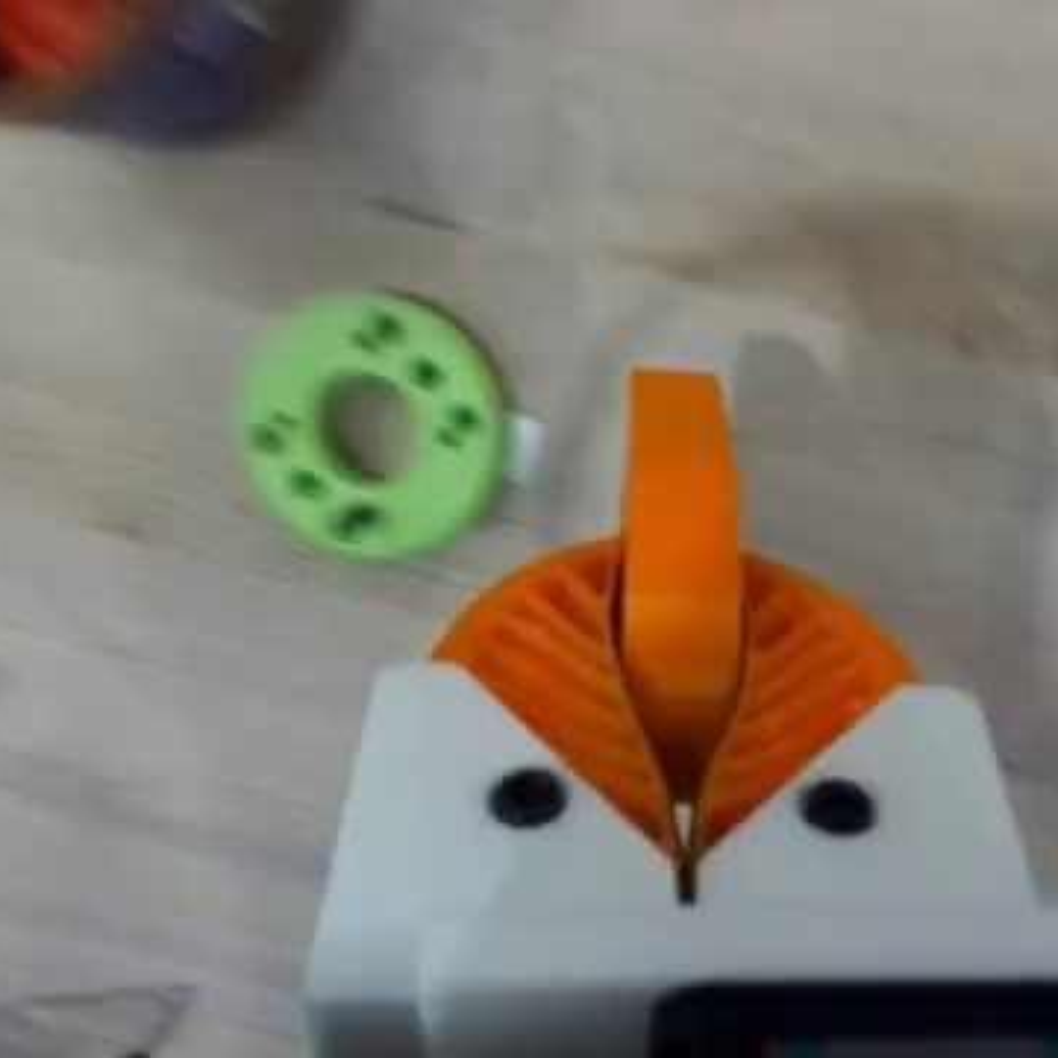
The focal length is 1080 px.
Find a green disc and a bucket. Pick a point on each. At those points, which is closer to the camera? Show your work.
Green disc: at (360, 336), depth ~ 35.5 cm
Bucket: at (189, 74), depth ~ 30.3 cm
Depths: 30.3 < 35.5
Answer: bucket
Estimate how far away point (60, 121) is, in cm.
28.9
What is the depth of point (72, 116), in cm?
28.8
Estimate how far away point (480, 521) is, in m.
0.382
